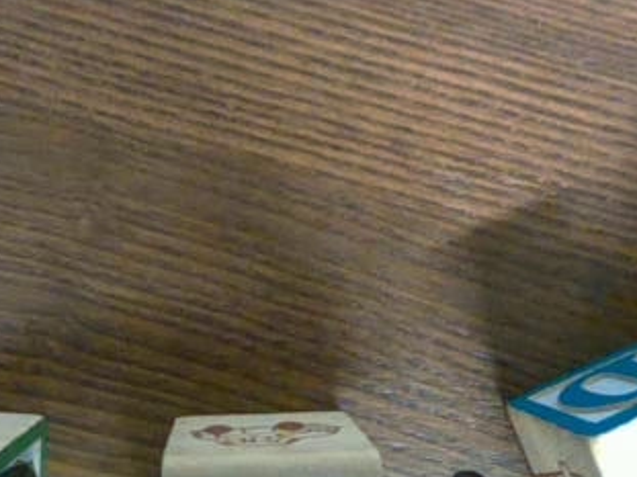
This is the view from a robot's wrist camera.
The 3D distance between the spot at pixel [236, 254] and the spot at pixel [138, 244] comes to two centimetres.
The z-distance from the camera to the spot at pixel [236, 254] is twelve centimetres.
The distance from the camera to the spot at pixel [138, 244] is twelve centimetres.
The distance from the camera to the spot at pixel [431, 285] comes out to thirteen centimetres.
In this image, the depth of the spot at pixel [287, 164] is roughly twelve centimetres.
The distance from the camera to the spot at pixel [425, 44] is thirteen centimetres.
The spot at pixel [353, 246] has a depth from the camera of twelve centimetres.
